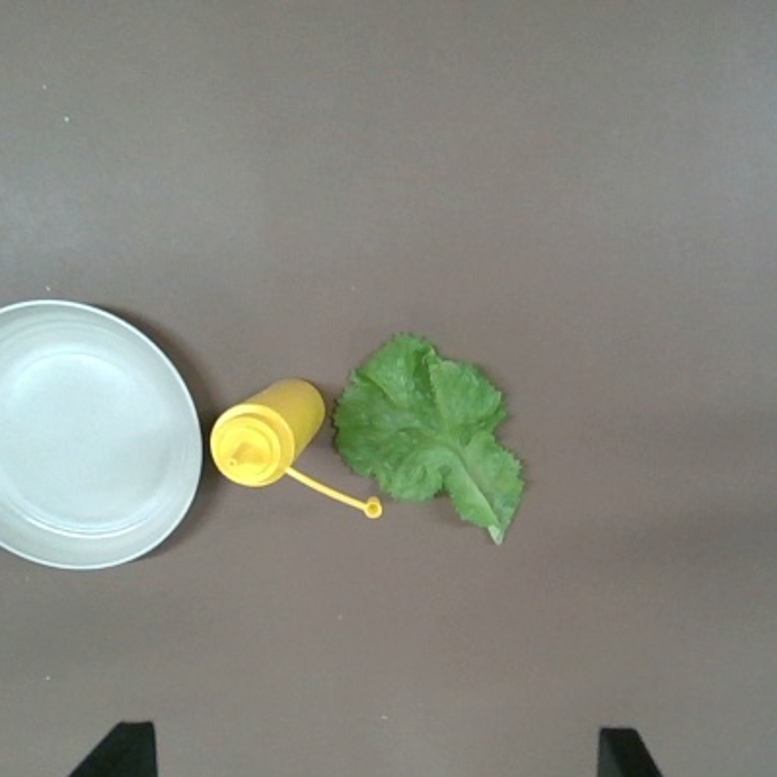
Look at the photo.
If the image were flipped left-to-right, on which side of the yellow squeeze bottle near (258,439) would the green lettuce leaf be, left or right? Format: JSON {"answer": "left"}
Looking through the camera, which side of the yellow squeeze bottle near (258,439) does the green lettuce leaf sit on, right or left? Format: JSON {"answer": "right"}
